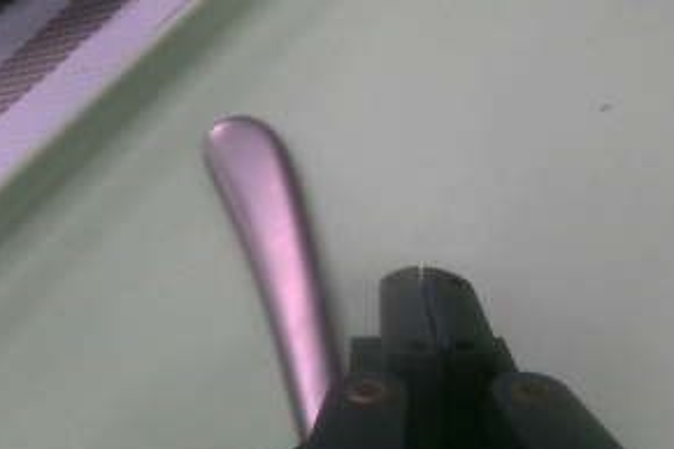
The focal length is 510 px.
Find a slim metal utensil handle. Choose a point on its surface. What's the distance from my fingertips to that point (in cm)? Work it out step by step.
Where the fingertips would meet: pixel (415, 313), depth ≈ 11.4 cm
Slim metal utensil handle: pixel (247, 159), depth ≈ 12.0 cm
Ahead = object depth - fingertip depth = 12.0 - 11.4 = 0.6 cm
Right of the fingertips ≈ -3.9 cm
Down from the fingertips ≈ -3.6 cm
Straight-line distance = √(ahead² + right² + down²) = √(0.6² + (-3.9)² + (-3.6)²) = 5.3 cm
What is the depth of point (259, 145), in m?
0.120
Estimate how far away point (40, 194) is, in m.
0.110
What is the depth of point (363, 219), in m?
0.119
